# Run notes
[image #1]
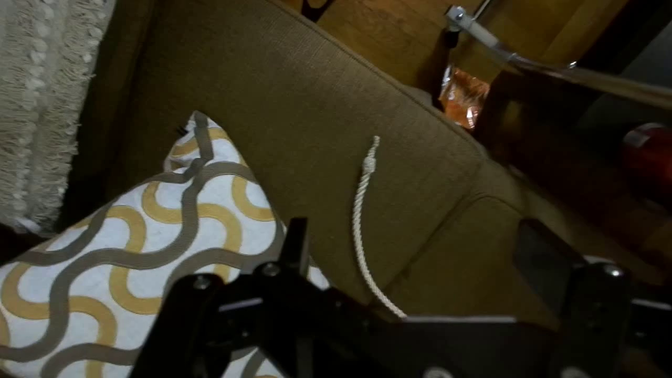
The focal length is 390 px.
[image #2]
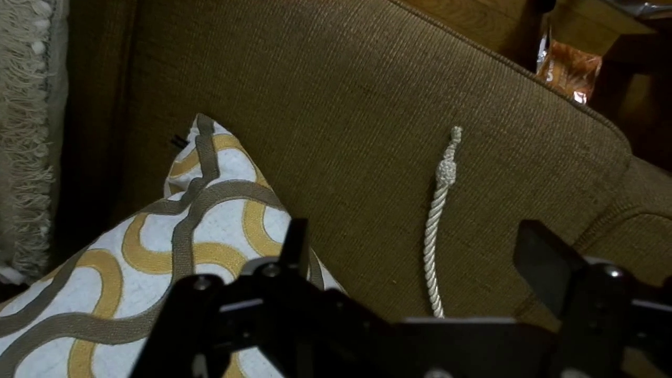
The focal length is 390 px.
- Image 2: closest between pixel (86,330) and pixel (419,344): pixel (419,344)
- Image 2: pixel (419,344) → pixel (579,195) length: 0.37 metres
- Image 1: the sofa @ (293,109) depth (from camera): 0.57 metres
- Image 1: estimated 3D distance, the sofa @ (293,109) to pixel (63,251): 0.36 metres
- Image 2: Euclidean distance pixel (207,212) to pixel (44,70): 0.21 metres
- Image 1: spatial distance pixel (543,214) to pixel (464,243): 0.14 metres
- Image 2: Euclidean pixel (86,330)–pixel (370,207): 0.29 metres
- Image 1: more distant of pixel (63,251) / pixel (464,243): pixel (464,243)
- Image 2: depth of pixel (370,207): 0.41 metres
